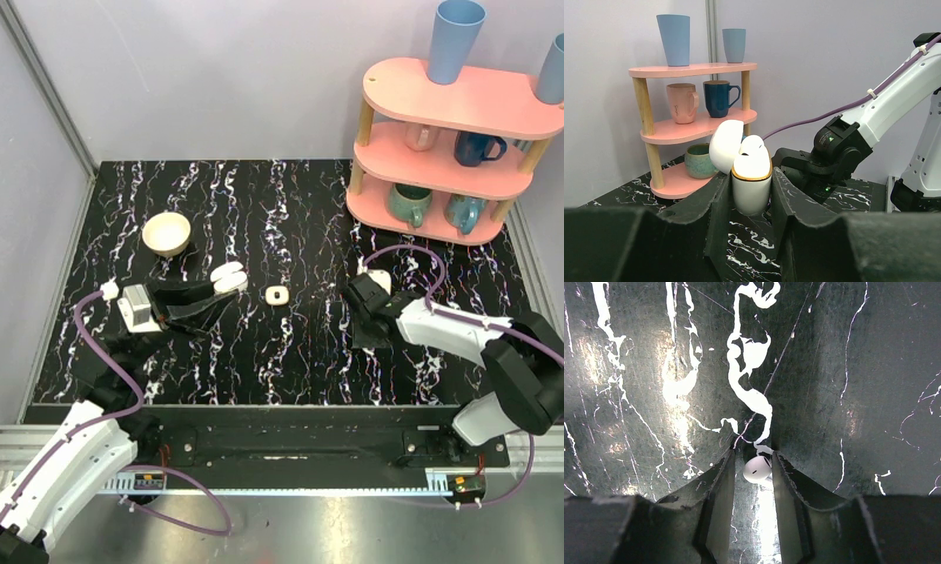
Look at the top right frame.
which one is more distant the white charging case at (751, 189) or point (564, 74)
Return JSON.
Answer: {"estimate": "point (564, 74)"}
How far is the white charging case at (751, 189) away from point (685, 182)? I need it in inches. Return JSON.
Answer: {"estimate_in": 24.4}
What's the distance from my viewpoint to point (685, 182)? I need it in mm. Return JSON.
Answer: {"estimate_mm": 695}
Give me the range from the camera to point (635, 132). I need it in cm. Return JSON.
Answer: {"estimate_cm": 73.9}
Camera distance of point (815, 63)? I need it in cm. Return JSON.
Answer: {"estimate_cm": 78.9}
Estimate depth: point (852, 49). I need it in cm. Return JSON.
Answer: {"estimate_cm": 72.2}
